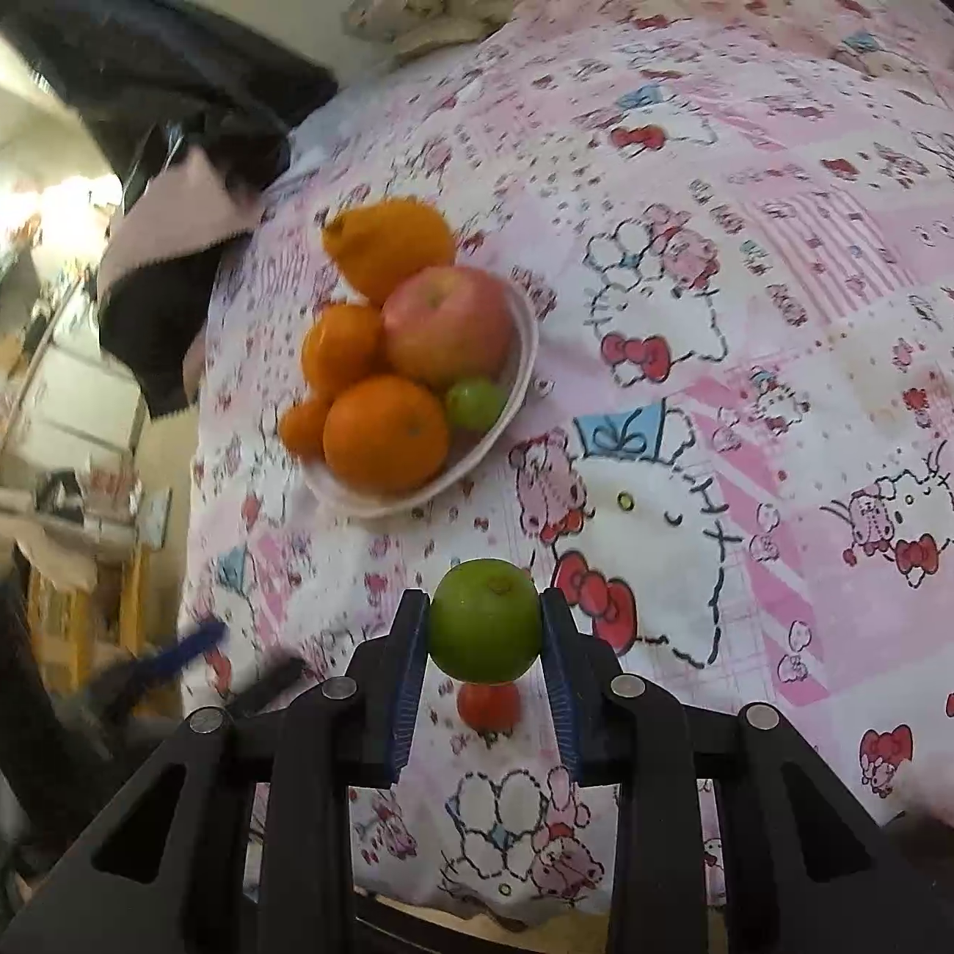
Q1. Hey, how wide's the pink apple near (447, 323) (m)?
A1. The pink apple near (447, 323): about 0.076 m.

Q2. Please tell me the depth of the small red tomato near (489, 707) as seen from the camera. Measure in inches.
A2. 7.8 in or so.

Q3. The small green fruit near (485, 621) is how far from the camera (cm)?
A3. 11.0 cm from the camera.

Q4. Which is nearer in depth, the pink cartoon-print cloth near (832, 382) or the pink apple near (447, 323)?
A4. That would be the pink cartoon-print cloth.

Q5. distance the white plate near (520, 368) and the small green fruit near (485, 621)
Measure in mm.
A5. Looks like 180 mm.

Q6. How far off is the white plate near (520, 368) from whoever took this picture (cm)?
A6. The camera is 25.7 cm from the white plate near (520, 368).

